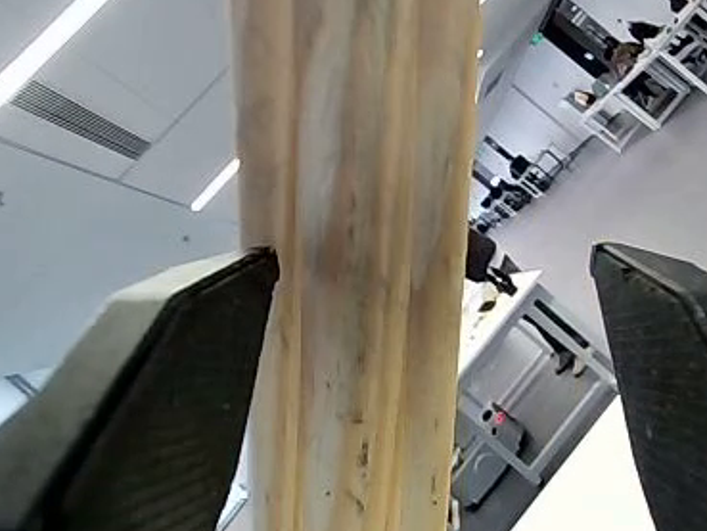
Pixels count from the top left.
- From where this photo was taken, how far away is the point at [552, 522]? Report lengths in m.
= 0.70
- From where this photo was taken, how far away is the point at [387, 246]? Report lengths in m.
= 0.10
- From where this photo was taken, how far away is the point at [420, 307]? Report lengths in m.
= 0.10
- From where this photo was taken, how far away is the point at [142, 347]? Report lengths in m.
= 0.07
